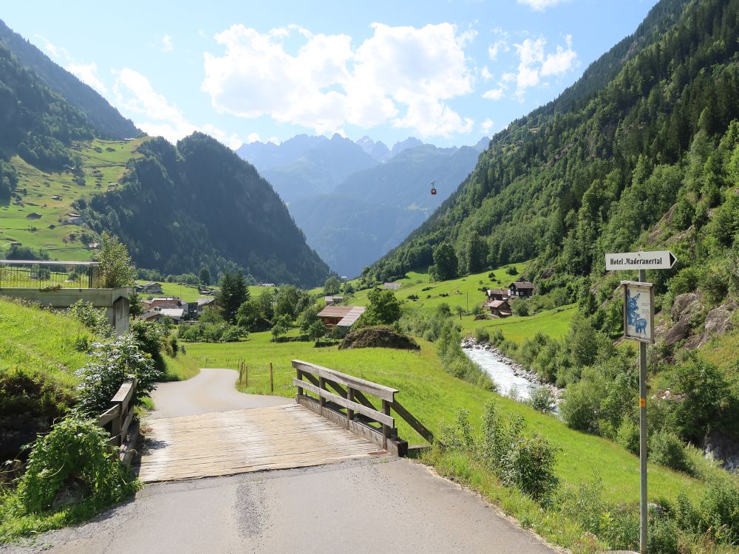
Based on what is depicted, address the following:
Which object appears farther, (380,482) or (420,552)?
(380,482)

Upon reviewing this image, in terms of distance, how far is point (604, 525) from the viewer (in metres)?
9.78

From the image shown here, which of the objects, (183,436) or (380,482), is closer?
(380,482)

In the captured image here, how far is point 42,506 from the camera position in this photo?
25.3 feet

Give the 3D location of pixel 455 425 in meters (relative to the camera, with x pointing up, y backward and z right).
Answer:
(-4.54, -14.20, 2.64)

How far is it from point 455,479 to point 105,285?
2424 cm

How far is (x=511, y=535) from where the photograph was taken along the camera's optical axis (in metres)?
7.17

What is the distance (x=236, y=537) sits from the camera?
7.20m

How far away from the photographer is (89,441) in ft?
27.1

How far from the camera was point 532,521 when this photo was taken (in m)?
7.48

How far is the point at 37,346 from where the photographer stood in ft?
43.2

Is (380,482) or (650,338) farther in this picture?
(380,482)

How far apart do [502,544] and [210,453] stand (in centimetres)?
736

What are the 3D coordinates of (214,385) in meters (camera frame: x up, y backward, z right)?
(-7.02, -29.86, -9.98)

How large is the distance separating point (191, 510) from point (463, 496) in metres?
4.94

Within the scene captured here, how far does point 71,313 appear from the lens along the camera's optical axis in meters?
21.8

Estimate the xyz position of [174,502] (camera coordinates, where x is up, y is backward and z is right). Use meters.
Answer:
(-4.13, -8.47, -3.57)

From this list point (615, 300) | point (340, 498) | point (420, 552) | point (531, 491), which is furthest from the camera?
point (615, 300)

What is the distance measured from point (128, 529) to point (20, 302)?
62.1ft

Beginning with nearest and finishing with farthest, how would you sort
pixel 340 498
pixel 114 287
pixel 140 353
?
pixel 340 498, pixel 140 353, pixel 114 287

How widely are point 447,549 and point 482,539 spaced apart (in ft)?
2.04

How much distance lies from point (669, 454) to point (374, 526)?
3390 cm

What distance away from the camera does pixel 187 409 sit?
67.5 feet
